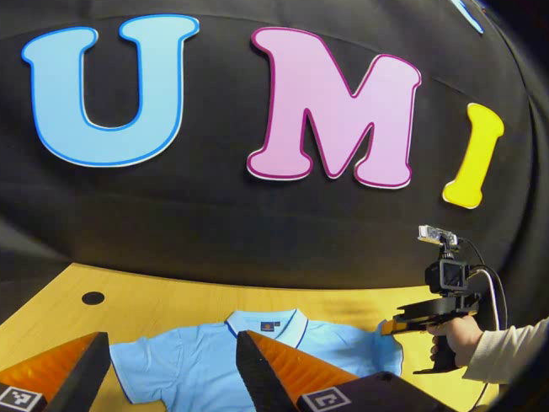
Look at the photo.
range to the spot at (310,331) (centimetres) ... 50.0
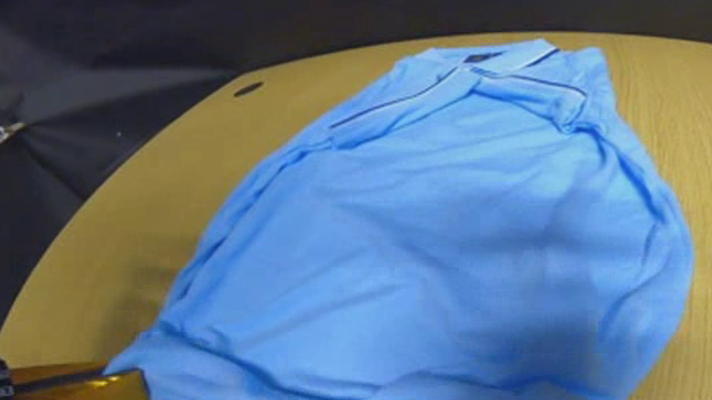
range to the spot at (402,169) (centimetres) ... 30.7
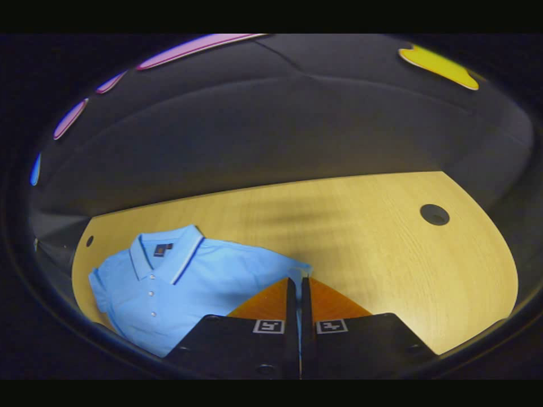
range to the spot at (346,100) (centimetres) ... 16.6
